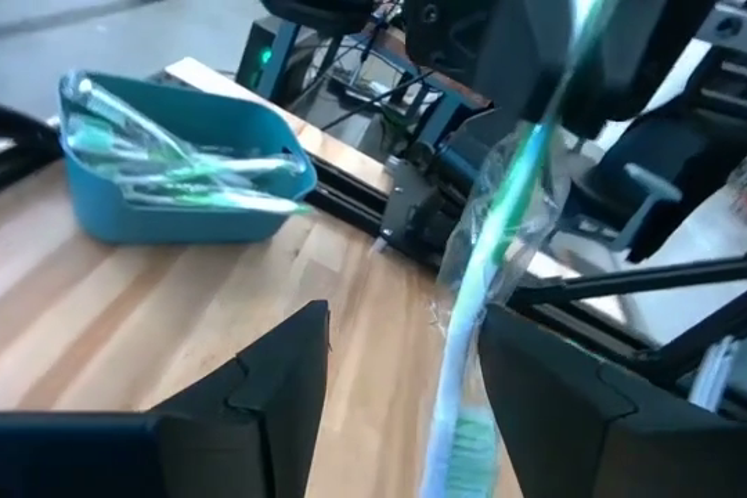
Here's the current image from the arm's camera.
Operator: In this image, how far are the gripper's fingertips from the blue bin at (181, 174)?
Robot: 34.4 centimeters
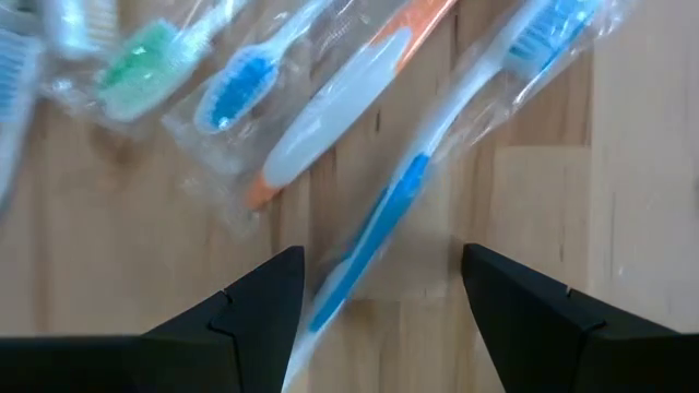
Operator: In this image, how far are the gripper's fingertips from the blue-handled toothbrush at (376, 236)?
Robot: 0.9 centimeters
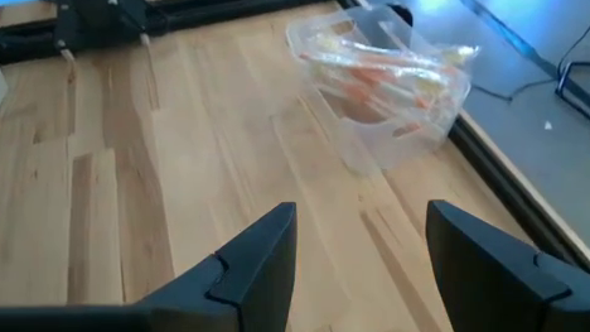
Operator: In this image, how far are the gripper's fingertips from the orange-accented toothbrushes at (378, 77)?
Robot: 32.5 centimeters
